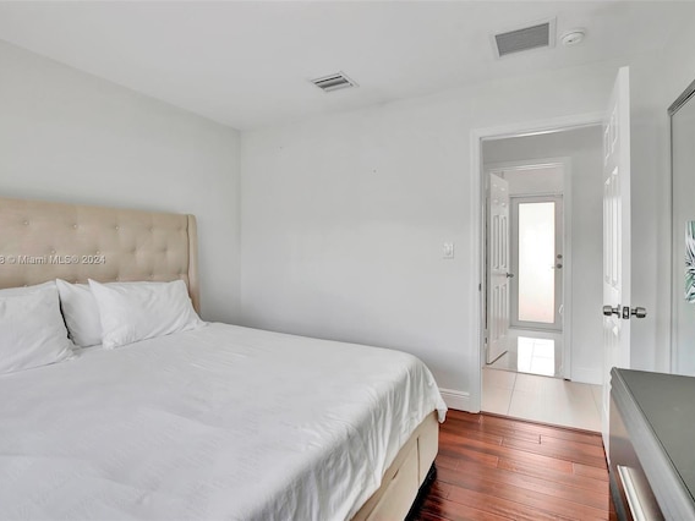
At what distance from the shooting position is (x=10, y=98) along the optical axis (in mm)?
2098

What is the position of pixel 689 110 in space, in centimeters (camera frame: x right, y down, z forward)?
(166, -73, 186)

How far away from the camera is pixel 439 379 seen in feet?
9.57

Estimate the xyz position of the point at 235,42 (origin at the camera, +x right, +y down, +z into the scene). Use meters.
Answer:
(-0.64, -1.24, 2.12)

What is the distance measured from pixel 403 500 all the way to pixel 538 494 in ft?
2.67

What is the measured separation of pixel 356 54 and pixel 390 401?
6.48 feet

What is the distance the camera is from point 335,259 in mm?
3313

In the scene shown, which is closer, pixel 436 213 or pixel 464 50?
pixel 464 50

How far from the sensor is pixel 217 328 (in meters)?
2.60

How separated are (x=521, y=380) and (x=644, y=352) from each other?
136cm

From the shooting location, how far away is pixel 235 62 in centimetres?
237

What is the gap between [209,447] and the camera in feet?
3.54

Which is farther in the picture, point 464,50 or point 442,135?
point 442,135

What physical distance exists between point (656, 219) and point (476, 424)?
5.65ft

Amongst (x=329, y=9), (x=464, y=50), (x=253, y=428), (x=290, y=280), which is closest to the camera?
(x=253, y=428)

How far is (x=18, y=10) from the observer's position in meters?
1.82

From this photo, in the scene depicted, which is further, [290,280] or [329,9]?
[290,280]

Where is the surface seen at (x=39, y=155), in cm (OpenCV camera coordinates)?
(-186, -63, 223)

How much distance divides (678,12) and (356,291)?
100 inches

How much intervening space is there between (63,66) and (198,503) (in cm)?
273

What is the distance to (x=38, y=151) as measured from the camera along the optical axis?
2223 millimetres

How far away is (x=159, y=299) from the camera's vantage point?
242 centimetres

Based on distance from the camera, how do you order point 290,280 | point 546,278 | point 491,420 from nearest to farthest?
point 491,420 → point 290,280 → point 546,278
